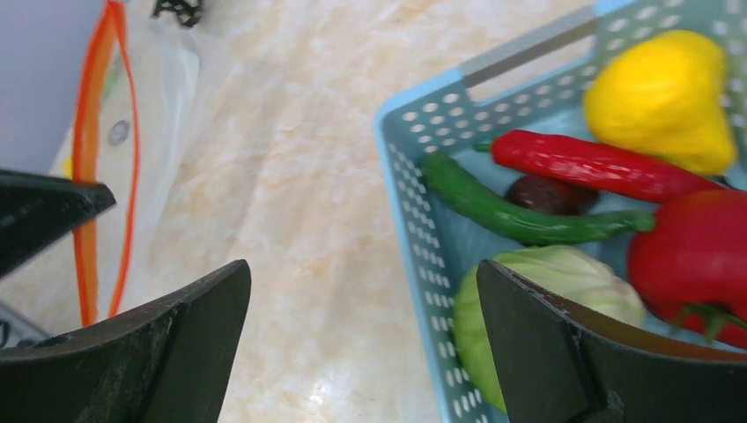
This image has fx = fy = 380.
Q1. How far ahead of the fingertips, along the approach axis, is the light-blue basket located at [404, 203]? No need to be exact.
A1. About 8cm along the axis.

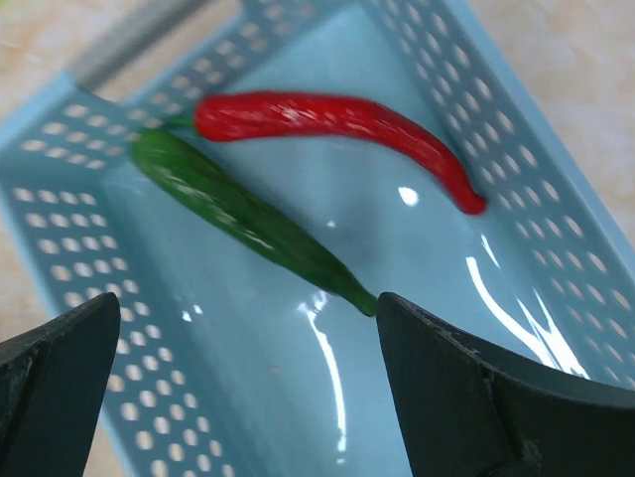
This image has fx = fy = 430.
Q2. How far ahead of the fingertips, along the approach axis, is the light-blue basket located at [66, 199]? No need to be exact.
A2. About 9cm along the axis.

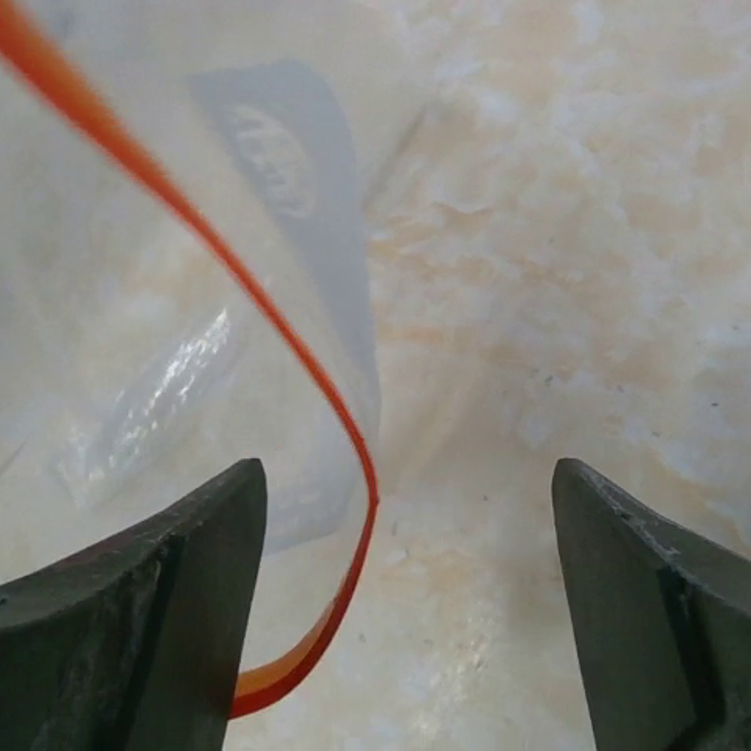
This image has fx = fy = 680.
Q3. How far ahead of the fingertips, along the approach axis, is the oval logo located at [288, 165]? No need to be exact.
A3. About 22cm along the axis.

